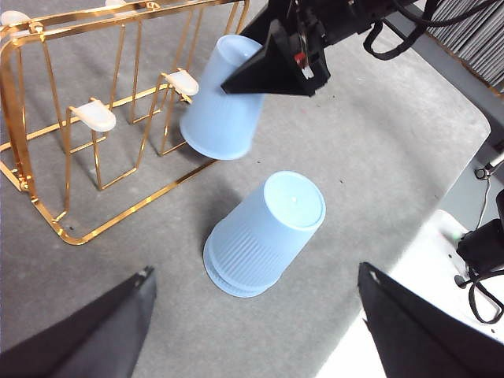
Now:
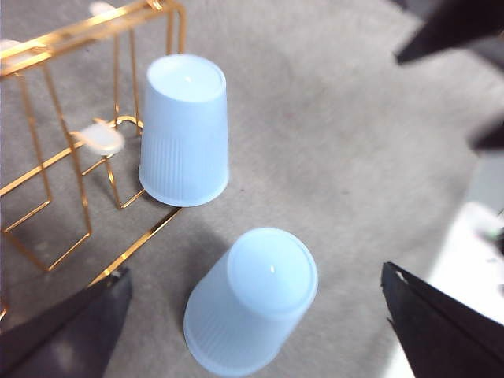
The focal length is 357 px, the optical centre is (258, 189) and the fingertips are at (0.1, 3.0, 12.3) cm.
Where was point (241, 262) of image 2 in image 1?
[273, 190]
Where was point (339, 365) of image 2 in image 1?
[320, 306]
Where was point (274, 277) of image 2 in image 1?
[295, 205]
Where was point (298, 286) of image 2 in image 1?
[310, 213]
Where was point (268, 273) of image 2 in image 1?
[291, 201]
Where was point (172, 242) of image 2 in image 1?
[198, 190]
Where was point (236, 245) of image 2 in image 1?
[269, 180]
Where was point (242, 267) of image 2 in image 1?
[273, 193]
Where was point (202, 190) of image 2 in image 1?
[234, 147]
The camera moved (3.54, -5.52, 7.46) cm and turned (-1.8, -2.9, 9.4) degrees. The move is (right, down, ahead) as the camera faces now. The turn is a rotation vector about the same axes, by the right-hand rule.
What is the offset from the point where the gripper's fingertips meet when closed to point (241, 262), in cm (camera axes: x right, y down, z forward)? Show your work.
In image 1: (273, 190)
Lens distortion: small
Without the rotation = (273, 190) rotated by (1.8, 2.9, -9.4) degrees = (290, 175)
Shift in y = 175 - 262 = -87 px
Pixels from centre = 175 - 189 = -14 px
Depth = (focal length * move down - pixels from centre * move ahead) / shift = (357 * (-5.52) - (-14) * 7.46) / (-87) = (-1970.64 - (-104.44)) / (-87) = -1866.2 / (-87) = 21.5 cm
Right of the camera = (x - centre x) * depth / focal length = (241 - 258) * 21.5 / 357 = -1.0 cm
Down from the camera = (y - centre y) * depth / focal length = (262 - 189) * 21.5 / 357 = 4.4 cm
From the fingertips = (right, down, depth) - fingertips = (-1.0, 4.4, 21.5) - (0.1, 3.0, 12.3) = (-1.1, 1.4, 9.2) cm
Between the fingers? no
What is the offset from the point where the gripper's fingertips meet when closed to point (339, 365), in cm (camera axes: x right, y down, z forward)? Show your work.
In image 1: (320, 306)
Lens distortion: small
Without the rotation = (320, 306) rotated by (1.8, 2.9, -9.4) degrees = (356, 282)
Shift in y = 282 - 365 = -83 px
Pixels from centre = 282 - 189 = 93 px
Depth = (focal length * move down - pixels from centre * move ahead) / shift = (357 * (-5.52) - 93 * 7.46) / (-83) = (-1970.64 - 693.78) / (-83) = -2664.42 / (-83) = 32.1 cm
Right of the camera = (x - centre x) * depth / focal length = (339 - 258) * 32.1 / 357 = 7.3 cm
Down from the camera = (y - centre y) * depth / focal length = (365 - 189) * 32.1 / 357 = 15.8 cm
From the fingertips = (right, down, depth) - fingertips = (7.3, 15.8, 32.1) - (0.1, 3.0, 12.3) = (7.2, 12.8, 19.8) cm
Between the fingers? no
